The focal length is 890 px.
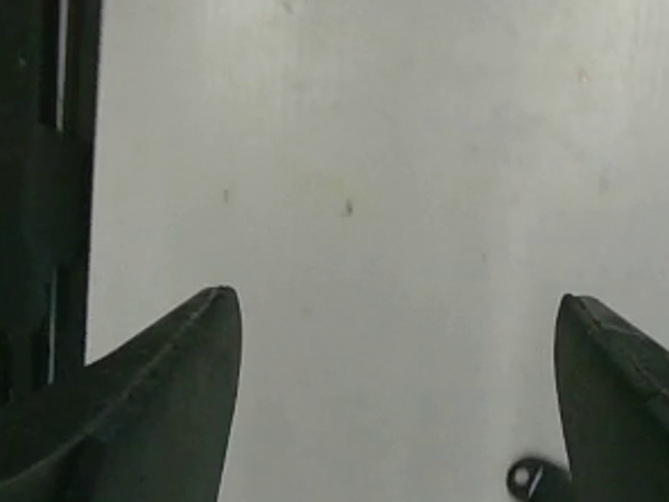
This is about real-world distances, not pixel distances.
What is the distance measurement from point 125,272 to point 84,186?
0.040 m

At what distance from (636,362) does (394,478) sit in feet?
0.922

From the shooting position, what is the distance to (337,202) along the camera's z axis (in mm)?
360

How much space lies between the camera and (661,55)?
0.327 m

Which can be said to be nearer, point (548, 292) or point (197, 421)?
point (197, 421)

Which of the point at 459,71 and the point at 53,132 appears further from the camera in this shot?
the point at 53,132

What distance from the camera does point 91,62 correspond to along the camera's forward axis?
0.370 m

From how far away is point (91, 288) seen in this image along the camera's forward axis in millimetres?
385

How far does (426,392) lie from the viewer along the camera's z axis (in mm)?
368

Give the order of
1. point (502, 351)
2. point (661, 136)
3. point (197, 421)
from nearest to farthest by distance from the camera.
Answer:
point (197, 421)
point (661, 136)
point (502, 351)

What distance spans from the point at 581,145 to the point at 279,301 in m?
0.138

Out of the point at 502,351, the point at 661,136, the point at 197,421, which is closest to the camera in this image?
the point at 197,421

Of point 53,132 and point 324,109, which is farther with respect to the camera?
point 53,132

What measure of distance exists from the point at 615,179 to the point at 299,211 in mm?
126

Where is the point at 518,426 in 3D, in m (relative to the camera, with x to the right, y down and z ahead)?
(0.076, 0.072, 0.364)

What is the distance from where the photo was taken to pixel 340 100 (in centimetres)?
35.2

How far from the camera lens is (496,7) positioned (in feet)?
1.099

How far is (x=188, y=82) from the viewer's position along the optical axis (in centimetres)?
36.2

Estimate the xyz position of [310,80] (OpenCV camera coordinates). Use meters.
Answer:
(-0.009, -0.068, 0.353)

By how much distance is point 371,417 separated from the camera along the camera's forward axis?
374 mm

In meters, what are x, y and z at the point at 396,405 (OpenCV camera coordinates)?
(0.026, 0.064, 0.371)

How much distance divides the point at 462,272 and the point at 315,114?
0.283ft

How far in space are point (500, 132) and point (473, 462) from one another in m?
0.137
